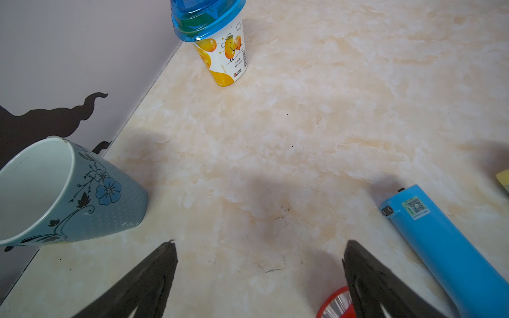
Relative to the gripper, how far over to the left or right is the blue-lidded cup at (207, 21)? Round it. left by 6 cm
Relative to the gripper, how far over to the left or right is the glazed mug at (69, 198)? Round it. left by 14 cm
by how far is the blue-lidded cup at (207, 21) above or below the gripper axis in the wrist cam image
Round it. up by 12 cm
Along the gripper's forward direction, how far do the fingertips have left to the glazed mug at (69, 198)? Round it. around 5 cm
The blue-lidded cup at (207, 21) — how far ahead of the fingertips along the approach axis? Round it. around 19 cm
